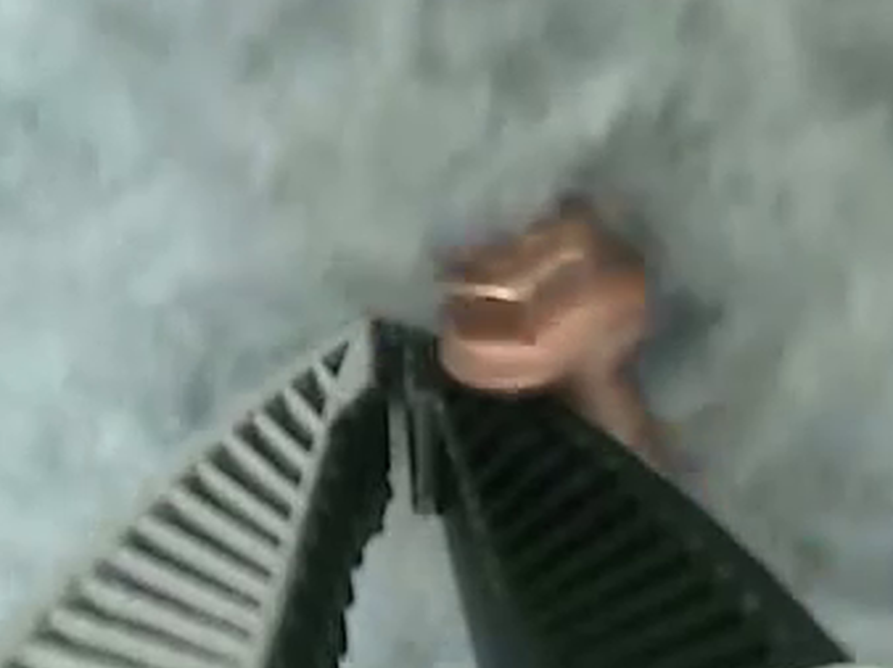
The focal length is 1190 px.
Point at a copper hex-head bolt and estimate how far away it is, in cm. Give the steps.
Position in the image: (545, 310)
Opposite edges: (441, 345), (644, 330)
Span in the image = √((644 - 441)² + (345 - 330)²) = 204 px
Physical span ≈ 1.9 cm
Distance = focal length × physical span / span in the image = 1190 × 1.9 / 204 = 11.1 cm
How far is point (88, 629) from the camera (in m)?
0.087
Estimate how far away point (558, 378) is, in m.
0.109
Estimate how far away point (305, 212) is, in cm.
11.0
